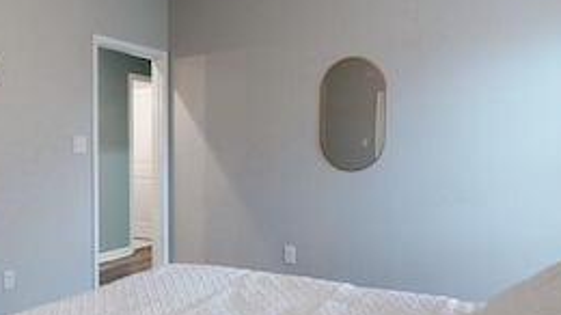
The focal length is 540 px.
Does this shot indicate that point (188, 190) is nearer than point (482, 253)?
No

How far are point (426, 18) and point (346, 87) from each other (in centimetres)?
66

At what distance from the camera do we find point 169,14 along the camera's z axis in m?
4.45

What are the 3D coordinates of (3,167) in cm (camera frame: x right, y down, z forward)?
(-167, 6, 306)

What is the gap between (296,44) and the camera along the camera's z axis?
157 inches

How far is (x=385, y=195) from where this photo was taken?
12.3 ft

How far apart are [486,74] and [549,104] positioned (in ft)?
1.24

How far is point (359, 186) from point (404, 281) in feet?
2.22

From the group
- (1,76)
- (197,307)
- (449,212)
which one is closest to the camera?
(197,307)

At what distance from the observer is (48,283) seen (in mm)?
3375

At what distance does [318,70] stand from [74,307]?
104 inches

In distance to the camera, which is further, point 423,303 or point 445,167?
point 445,167

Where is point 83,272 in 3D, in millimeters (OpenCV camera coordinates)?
(-1396, 805, 3644)

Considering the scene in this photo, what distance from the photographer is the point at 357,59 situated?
380cm

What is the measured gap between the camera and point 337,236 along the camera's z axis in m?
3.88

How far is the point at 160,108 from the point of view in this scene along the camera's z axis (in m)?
4.41

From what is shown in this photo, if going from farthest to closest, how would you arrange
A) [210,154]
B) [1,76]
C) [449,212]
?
1. [210,154]
2. [449,212]
3. [1,76]

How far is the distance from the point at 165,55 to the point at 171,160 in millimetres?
884

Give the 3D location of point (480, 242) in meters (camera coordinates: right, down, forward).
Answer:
(1.18, 0.52, 3.50)

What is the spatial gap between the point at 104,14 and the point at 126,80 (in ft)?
6.63

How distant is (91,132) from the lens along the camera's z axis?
3679mm

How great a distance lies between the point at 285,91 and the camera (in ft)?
13.2

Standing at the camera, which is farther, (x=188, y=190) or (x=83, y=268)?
(x=188, y=190)
